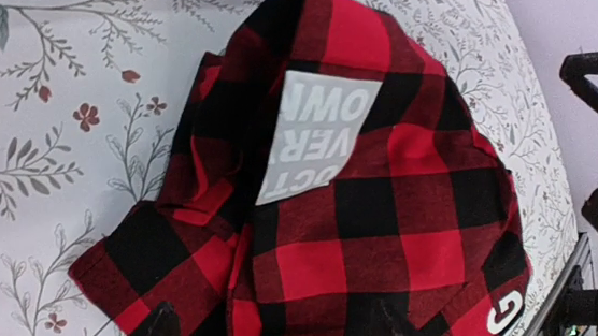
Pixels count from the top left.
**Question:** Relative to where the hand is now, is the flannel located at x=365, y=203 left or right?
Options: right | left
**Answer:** right

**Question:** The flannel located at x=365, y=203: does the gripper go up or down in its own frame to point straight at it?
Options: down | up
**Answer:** down

